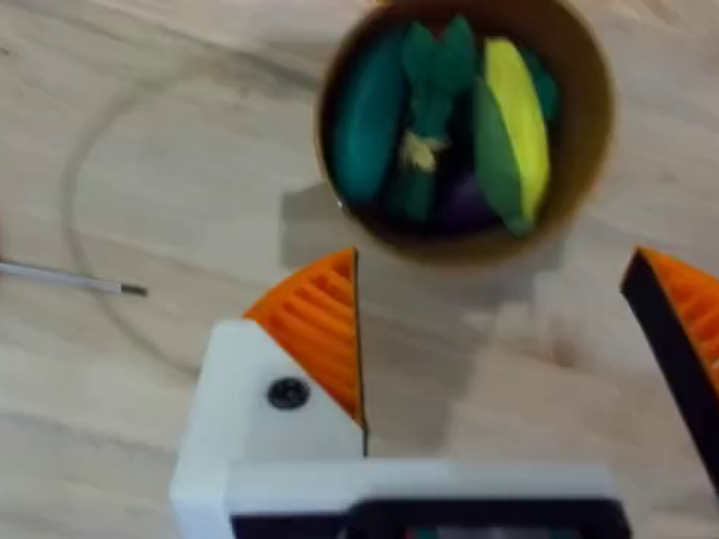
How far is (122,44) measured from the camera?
1.153 ft

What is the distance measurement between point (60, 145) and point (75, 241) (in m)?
0.063

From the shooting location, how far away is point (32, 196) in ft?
1.169

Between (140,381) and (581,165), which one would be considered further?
(140,381)

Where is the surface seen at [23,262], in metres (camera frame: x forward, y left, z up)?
(0.361, 0.222, 0.004)

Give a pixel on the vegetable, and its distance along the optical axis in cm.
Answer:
(426, 111), 29.4 cm

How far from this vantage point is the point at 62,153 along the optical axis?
1.167 feet

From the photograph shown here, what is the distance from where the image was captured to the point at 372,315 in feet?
1.232

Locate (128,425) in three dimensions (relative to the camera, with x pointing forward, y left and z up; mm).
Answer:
(374, 159, -108)

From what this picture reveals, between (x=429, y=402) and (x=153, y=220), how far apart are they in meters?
0.225

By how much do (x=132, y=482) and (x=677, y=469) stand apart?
39.1 cm

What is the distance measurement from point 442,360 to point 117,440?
0.231m

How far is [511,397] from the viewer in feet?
1.264

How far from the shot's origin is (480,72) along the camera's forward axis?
0.283m

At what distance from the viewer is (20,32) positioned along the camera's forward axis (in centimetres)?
34.8

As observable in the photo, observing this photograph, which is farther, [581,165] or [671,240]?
[671,240]

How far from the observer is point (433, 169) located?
30.8cm
